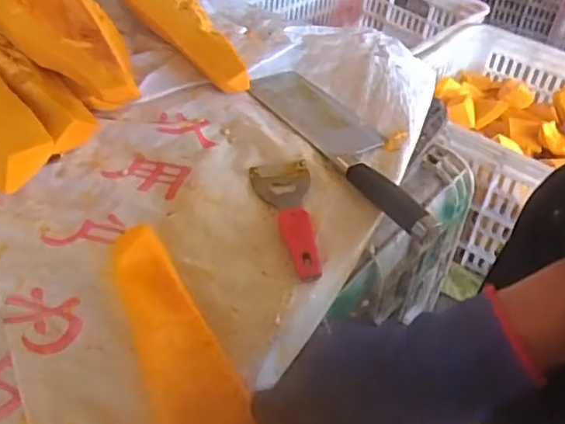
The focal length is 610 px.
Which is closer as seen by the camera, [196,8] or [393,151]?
[393,151]

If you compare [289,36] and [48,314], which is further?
[289,36]

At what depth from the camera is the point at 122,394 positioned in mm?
430

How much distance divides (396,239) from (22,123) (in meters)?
0.368

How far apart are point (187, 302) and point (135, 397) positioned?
7.5 cm

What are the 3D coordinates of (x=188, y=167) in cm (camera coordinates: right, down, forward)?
(-9.5, -4.5, 61.5)

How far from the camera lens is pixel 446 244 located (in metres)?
0.601

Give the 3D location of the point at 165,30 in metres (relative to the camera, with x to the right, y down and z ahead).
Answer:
(-0.145, -0.225, 0.757)

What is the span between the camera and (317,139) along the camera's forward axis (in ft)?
2.191

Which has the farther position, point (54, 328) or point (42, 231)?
point (42, 231)

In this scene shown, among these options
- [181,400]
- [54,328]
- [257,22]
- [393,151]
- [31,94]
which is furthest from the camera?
[257,22]

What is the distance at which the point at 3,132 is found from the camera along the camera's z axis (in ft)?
1.755

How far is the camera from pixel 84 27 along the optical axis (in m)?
0.674

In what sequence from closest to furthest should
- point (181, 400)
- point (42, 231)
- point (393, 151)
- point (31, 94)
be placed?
1. point (181, 400)
2. point (42, 231)
3. point (31, 94)
4. point (393, 151)

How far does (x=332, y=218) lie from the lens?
0.583 m

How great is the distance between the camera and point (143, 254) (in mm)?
456

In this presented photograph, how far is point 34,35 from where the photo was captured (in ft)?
2.020

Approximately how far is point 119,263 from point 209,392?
11.4 cm

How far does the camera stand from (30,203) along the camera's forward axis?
0.545 metres

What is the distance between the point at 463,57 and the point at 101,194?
2.788 feet

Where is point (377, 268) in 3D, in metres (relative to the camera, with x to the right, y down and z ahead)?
(0.094, 0.055, 0.599)

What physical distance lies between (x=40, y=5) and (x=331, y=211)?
16.88 inches

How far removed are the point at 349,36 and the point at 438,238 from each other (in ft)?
1.133
